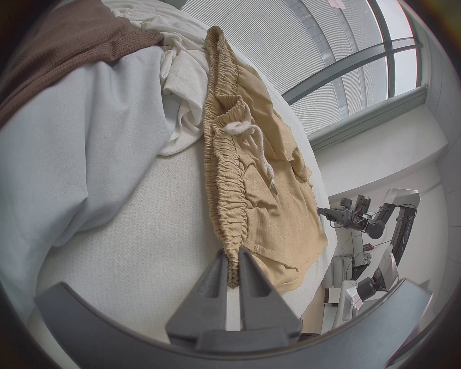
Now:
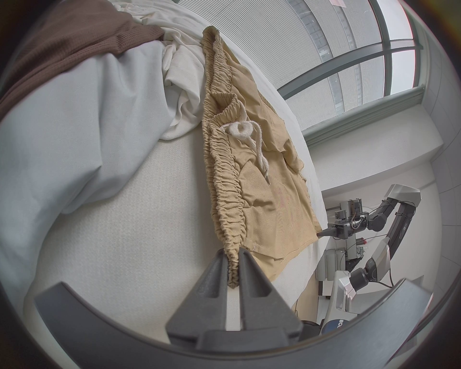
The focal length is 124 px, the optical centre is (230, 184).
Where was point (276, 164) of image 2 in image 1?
[283, 174]
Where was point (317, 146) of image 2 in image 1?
[322, 151]
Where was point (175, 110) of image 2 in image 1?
[175, 122]
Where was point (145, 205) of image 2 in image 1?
[142, 232]
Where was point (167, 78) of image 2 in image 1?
[166, 86]
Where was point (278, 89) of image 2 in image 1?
[282, 95]
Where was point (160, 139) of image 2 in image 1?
[158, 155]
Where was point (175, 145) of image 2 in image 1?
[176, 161]
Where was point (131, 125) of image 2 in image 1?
[123, 143]
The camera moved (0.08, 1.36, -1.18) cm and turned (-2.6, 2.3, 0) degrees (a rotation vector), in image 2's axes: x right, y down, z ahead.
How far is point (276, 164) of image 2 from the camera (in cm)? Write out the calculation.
In image 1: (283, 174)
Lens distortion: small
Corrected for the turn = (283, 174) rotated by (2.6, -2.3, 0) degrees = (277, 169)
Disparity in y = 169 − 164 = 5 px, too small to triangulate
Depth by eye ≈ 24.9 cm
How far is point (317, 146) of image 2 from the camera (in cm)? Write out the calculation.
In image 1: (322, 151)
Lens distortion: too large to triangulate
Depth by eye ≈ 176.7 cm
